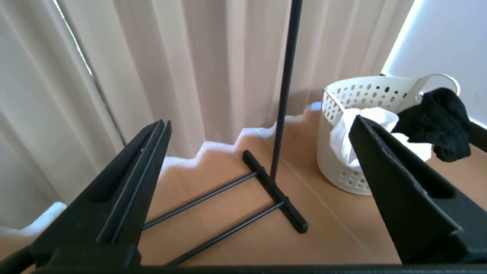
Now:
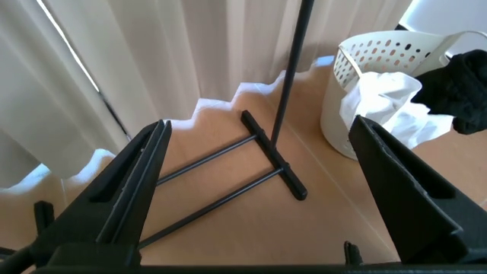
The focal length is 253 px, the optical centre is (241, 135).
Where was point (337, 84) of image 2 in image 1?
[326, 121]
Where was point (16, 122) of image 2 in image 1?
[43, 157]
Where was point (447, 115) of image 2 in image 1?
[425, 142]
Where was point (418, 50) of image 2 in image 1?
[396, 92]
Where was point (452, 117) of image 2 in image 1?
[430, 145]
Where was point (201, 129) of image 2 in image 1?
[205, 169]
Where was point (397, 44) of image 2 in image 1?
[377, 87]
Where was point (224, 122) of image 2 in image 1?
[227, 163]
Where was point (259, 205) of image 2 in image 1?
[262, 239]
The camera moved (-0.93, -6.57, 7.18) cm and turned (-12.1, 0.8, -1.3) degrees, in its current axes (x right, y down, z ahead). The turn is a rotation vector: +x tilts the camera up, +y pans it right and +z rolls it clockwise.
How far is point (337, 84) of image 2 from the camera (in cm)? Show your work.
Same point in image 1: (326, 121)
Lens distortion: small
With the camera's turn undone = (326, 121) rotated by (12.1, -0.8, 1.3) degrees = (326, 68)
Disparity in y = 68 - 84 = -16 px
Pixels from centre = 68 - 135 = -67 px
Depth = (focal length * move down - pixels from centre * move ahead) / disparity = (253 * (-6.57) - (-67) * 7.18) / (-16) = (-1662.21 - (-481.06)) / (-16) = -1181.15 / (-16) = 73.8 cm
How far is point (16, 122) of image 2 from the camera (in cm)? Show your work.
Same point in image 1: (43, 157)
Lens distortion: small
With the camera's turn undone = (43, 157) rotated by (12.1, -0.8, 1.3) degrees = (36, 99)
Disparity in y = 99 - 122 = -23 px
Pixels from centre = 99 - 135 = -36 px
Depth = (focal length * move down - pixels from centre * move ahead) / disparity = (253 * (-6.57) - (-36) * 7.18) / (-23) = (-1662.21 - (-258.48)) / (-23) = -1403.73 / (-23) = 61.0 cm
